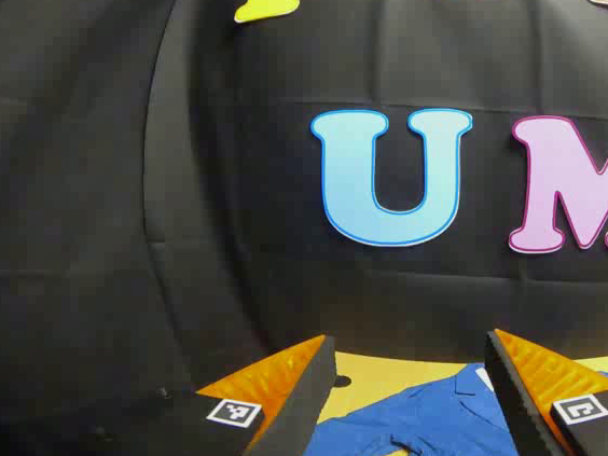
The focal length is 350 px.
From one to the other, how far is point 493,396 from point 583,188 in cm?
50.9

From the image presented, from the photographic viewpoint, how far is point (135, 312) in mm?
803

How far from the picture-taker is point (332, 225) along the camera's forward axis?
74.6 centimetres

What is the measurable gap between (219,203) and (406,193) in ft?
1.580

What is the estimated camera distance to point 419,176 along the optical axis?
0.647 metres

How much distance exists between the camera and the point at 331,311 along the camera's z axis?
0.804 meters

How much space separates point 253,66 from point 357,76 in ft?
0.895

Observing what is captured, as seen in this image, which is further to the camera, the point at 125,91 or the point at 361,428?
the point at 125,91

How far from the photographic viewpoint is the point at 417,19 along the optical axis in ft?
1.972

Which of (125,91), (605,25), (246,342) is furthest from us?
(246,342)

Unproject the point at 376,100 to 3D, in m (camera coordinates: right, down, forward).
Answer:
(0.141, -0.298, 0.656)

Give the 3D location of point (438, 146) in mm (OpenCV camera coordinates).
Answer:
(260, -184, 622)

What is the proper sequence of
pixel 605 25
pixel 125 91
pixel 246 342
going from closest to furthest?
pixel 605 25, pixel 125 91, pixel 246 342

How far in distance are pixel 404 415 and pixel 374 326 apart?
273mm

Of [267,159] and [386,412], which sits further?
[267,159]

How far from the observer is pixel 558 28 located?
1.514 feet

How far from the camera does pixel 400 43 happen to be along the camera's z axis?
0.619m

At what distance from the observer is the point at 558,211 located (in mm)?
539

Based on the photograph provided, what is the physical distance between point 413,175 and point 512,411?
2.030 ft

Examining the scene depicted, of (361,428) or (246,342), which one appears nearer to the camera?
(361,428)

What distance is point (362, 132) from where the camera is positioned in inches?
26.63

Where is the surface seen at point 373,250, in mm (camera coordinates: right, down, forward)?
(145, 55, 718)

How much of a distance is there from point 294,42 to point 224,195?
457mm
